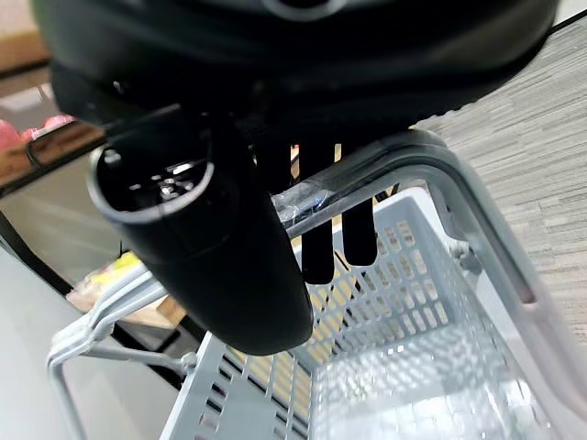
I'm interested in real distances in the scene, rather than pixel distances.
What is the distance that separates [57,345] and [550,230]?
1.143m

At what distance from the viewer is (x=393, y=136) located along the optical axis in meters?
0.072

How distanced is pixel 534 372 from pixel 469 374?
258 millimetres

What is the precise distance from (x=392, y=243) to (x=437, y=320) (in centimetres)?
11.3

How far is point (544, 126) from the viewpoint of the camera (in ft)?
3.911

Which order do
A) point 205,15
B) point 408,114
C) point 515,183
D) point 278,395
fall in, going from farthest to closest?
1. point 515,183
2. point 278,395
3. point 408,114
4. point 205,15

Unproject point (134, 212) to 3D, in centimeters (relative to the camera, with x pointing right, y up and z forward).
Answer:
(-2.8, 0.3, 5.0)

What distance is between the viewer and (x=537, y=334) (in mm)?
81

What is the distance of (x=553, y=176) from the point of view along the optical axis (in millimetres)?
968

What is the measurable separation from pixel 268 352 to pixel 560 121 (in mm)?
1629

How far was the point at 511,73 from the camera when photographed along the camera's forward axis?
0.060 metres

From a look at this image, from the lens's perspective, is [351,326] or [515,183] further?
[515,183]

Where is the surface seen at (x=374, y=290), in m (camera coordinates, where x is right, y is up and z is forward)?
(0.101, -0.075, 0.339)

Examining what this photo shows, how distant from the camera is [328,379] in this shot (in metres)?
0.369

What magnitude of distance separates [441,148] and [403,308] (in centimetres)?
30.6

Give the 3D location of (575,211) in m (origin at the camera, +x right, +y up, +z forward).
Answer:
(0.858, 0.053, 0.826)

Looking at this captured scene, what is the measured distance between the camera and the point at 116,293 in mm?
111

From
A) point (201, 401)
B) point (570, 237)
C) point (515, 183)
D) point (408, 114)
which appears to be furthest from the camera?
point (515, 183)

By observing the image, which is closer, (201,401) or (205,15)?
(205,15)

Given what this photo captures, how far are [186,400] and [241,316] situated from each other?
0.219 metres

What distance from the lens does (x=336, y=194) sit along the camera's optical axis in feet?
0.260

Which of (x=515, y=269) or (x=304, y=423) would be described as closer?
(x=515, y=269)

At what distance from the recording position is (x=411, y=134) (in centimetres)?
7.2
